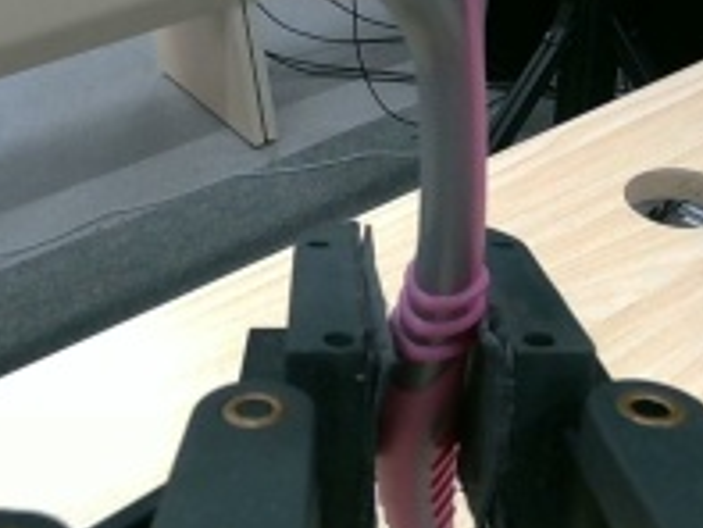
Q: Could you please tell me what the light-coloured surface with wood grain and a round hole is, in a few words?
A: A wooden tabletop
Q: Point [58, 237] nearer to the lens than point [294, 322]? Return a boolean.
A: False
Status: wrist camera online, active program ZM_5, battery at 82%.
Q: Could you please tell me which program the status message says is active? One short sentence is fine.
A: The active program is ZM_5.
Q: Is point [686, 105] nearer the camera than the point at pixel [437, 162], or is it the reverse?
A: The point at pixel [437, 162]
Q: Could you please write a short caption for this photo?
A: Gripper above a wooden tabletop
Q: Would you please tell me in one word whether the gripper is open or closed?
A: Closed
